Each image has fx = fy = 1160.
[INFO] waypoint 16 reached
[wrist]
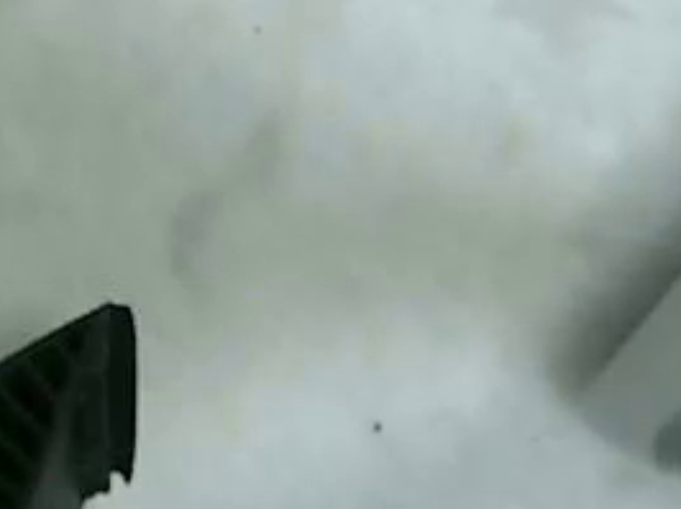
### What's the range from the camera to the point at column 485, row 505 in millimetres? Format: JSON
{"result_mm": 146}

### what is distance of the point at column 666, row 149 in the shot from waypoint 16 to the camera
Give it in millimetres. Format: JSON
{"result_mm": 141}

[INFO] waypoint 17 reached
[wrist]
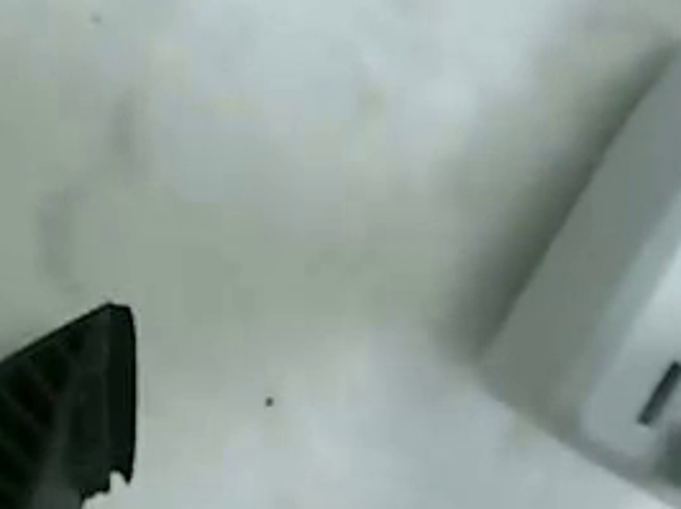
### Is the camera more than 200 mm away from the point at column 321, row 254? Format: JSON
{"result": false}

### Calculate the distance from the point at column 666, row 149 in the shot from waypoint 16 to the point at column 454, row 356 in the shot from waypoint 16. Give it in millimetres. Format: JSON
{"result_mm": 34}

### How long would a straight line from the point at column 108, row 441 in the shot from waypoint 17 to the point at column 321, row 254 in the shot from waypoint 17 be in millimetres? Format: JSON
{"result_mm": 34}

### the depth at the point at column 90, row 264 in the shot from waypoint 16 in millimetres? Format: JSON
{"result_mm": 134}

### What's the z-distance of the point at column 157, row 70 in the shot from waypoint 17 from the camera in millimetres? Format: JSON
{"result_mm": 130}

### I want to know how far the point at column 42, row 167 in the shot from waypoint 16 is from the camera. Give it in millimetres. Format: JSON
{"result_mm": 131}

